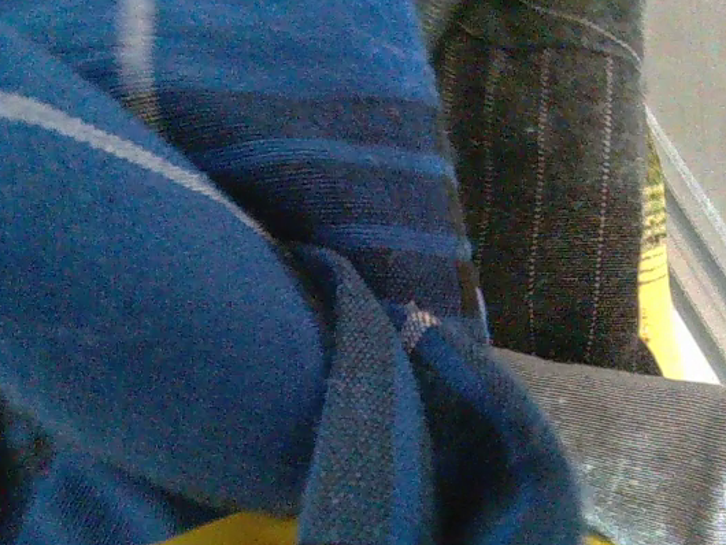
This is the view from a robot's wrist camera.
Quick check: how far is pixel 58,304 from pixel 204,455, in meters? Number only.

0.028

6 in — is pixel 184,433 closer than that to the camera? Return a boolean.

True

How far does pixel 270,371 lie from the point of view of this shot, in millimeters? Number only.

75

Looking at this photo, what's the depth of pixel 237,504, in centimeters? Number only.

7.6

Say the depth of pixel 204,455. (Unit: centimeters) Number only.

7.5

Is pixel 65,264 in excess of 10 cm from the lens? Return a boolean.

False

